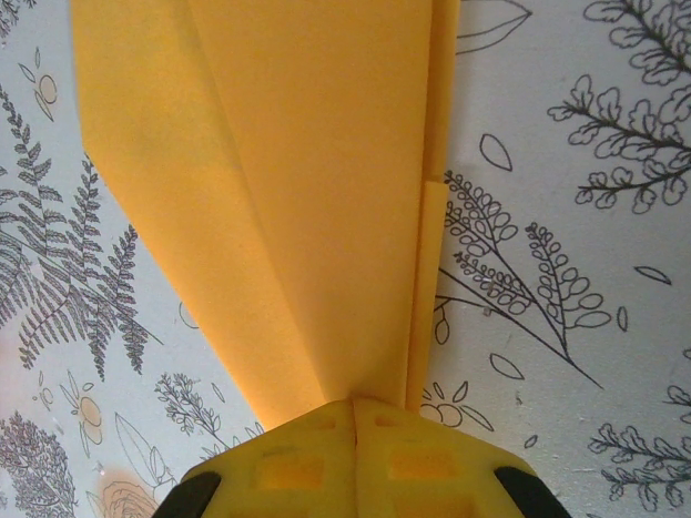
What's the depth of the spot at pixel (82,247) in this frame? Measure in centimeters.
It's about 12.6 centimeters away.

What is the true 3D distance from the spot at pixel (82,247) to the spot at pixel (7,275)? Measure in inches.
I'd say 1.9 inches.

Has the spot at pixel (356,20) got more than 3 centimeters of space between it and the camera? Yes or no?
Yes.

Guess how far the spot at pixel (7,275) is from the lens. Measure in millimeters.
Estimated at 149 millimeters.

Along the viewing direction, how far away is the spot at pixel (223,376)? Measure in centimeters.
Somewhere near 11.0 centimeters.

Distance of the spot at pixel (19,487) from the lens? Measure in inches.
That's 7.2 inches.

